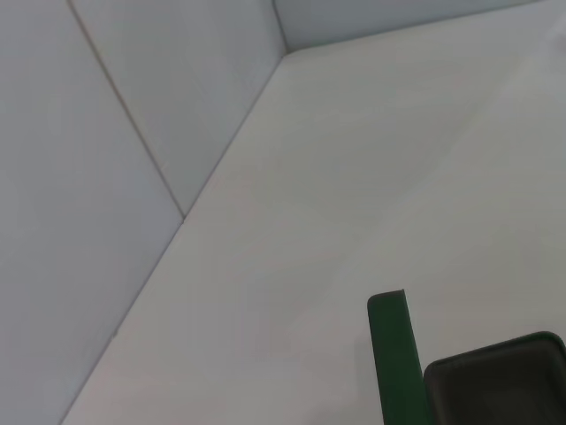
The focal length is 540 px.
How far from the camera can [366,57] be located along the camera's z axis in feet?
2.29

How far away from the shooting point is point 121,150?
18.39 inches

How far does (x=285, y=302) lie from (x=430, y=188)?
0.16 m

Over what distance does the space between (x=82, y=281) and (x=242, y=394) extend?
5.97 inches

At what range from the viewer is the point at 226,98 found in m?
0.63

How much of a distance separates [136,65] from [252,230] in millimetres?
182

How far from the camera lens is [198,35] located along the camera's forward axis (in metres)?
0.58

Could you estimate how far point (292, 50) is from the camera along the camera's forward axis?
77.2 cm

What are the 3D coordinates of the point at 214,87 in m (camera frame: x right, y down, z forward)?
(-0.070, -0.143, 0.603)

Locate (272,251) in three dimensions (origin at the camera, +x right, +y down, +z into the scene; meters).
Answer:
(-0.004, 0.033, 0.475)

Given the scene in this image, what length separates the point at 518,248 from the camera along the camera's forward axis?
39.9 centimetres

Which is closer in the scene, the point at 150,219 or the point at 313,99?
the point at 150,219

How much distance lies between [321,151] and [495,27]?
28.4 centimetres

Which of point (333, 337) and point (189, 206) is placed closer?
point (333, 337)

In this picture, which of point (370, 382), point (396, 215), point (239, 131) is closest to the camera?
point (370, 382)

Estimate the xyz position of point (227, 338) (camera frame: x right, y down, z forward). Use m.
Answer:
(-0.039, 0.097, 0.424)

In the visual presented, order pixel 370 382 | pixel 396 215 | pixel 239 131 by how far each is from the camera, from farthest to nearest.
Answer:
pixel 239 131, pixel 396 215, pixel 370 382

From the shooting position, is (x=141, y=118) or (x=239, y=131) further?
(x=239, y=131)

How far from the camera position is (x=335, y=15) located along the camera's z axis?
725 millimetres

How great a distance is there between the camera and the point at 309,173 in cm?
54.1

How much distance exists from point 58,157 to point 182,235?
0.509 ft

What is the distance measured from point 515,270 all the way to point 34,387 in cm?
34.8

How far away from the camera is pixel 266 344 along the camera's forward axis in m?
0.41
